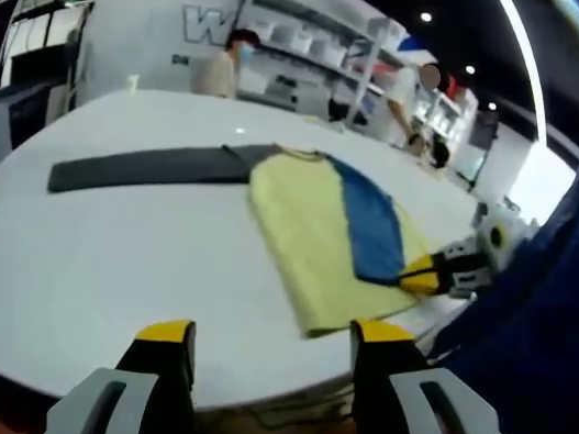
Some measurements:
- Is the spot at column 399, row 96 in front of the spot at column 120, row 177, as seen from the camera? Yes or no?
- No
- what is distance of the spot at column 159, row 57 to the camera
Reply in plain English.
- Close to 6.0 feet.
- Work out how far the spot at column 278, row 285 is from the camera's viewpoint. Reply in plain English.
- Around 0.7 feet.
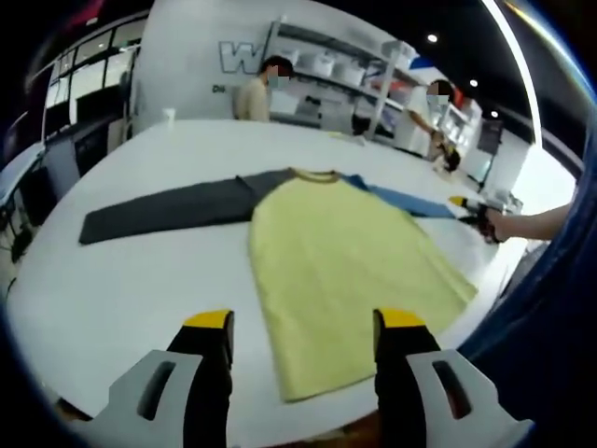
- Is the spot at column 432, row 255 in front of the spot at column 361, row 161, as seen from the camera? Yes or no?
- Yes
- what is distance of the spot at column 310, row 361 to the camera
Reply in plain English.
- Close to 0.5 feet.
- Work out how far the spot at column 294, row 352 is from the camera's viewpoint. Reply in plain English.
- Around 0.5 feet.
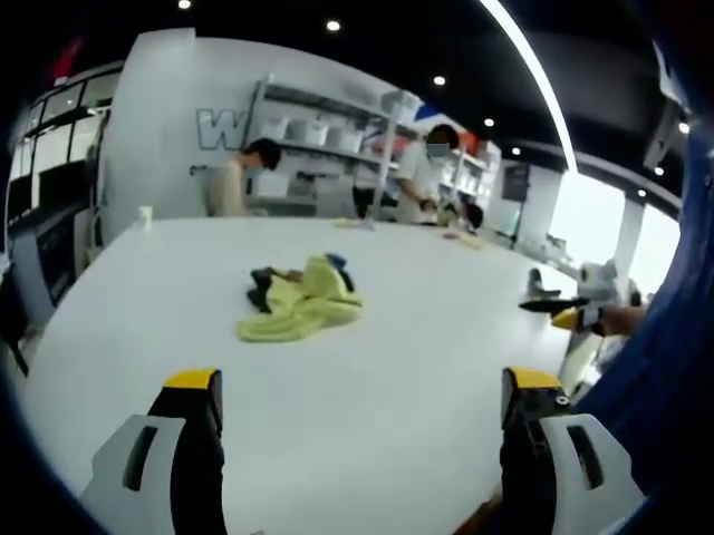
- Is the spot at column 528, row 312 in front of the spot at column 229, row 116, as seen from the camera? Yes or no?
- Yes
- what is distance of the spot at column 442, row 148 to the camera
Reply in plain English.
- Close to 5.0 feet.
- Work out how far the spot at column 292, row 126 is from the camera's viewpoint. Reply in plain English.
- Around 6.8 feet.
